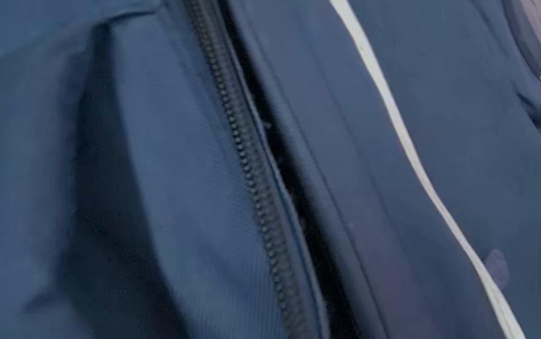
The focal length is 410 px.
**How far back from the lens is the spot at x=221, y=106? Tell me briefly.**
About 11cm from the camera.

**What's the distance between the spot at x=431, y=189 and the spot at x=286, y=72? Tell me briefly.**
Roughly 7cm.

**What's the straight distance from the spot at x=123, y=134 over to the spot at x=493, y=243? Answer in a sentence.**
They're about 14cm apart.

